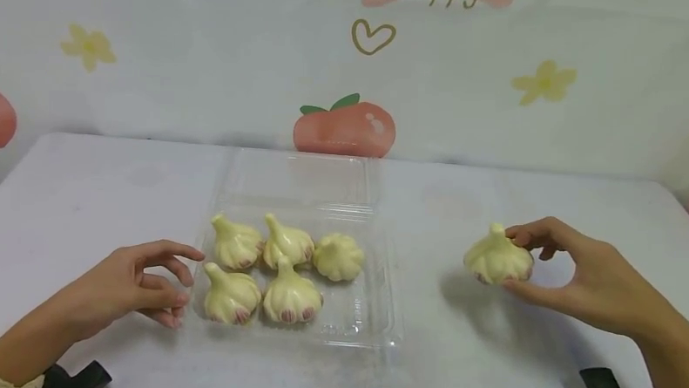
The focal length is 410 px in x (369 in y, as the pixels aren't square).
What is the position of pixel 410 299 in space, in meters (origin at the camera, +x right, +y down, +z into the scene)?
(0.074, 0.135, 0.503)

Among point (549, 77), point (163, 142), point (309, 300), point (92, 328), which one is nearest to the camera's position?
point (92, 328)

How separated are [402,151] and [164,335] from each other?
0.433 m

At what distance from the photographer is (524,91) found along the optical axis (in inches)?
22.63

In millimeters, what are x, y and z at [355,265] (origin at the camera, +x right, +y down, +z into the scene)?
(10, 90, 479)

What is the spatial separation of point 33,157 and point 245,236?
0.392 meters

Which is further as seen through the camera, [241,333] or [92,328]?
[241,333]

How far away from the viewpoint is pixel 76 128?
595 millimetres

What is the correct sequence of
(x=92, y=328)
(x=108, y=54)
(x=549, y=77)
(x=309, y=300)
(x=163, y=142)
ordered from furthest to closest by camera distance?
1. (x=163, y=142)
2. (x=549, y=77)
3. (x=108, y=54)
4. (x=309, y=300)
5. (x=92, y=328)

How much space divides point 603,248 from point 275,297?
31.1 centimetres

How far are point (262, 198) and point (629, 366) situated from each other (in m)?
0.455

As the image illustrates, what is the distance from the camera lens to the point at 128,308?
0.352 metres

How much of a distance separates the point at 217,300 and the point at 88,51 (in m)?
0.406

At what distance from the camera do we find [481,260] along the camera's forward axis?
453 mm

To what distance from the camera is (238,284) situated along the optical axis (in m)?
0.421

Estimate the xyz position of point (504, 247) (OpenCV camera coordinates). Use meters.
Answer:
(0.155, 0.057, 0.442)

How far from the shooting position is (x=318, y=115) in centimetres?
60.3

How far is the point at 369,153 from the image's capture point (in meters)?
0.650

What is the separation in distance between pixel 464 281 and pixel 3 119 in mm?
724

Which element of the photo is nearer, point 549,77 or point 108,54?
point 108,54

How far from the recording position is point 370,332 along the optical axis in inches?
18.67

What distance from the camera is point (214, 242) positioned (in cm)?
46.6
